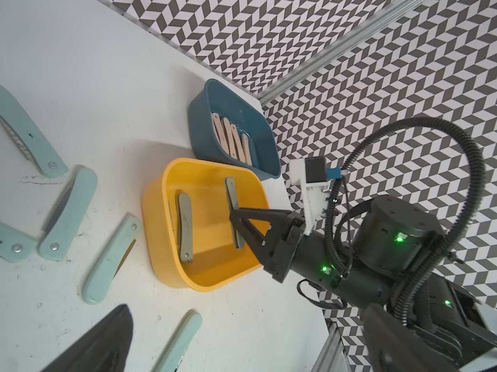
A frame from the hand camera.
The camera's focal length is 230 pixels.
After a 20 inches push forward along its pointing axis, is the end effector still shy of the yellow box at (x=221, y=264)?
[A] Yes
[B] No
B
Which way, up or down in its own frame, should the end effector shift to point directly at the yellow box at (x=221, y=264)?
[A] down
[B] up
A
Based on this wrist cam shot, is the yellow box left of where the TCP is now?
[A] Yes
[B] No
A
